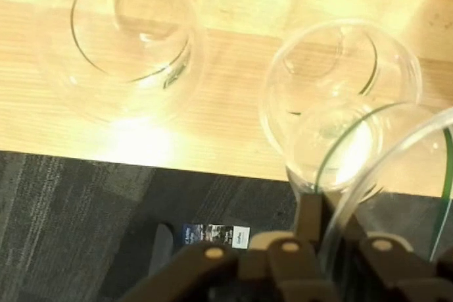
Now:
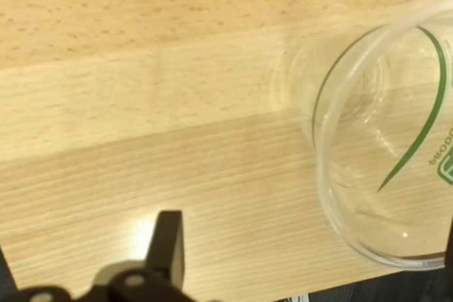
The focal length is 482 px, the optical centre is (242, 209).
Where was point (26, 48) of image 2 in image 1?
out of view
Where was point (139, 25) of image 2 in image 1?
out of view
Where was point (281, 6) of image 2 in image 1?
out of view
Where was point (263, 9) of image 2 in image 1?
out of view
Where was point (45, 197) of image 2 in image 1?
out of view
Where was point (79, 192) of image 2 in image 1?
out of view
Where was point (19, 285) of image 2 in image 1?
out of view
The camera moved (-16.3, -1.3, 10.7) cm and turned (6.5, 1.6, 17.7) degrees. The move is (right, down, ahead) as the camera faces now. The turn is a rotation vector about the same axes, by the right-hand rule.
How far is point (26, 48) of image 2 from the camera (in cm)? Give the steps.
In image 1: out of view, so can't triangulate
Depth ≈ 22.2 cm
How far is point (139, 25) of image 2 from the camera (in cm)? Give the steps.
In image 1: out of view, so can't triangulate
Depth ≈ 22.7 cm
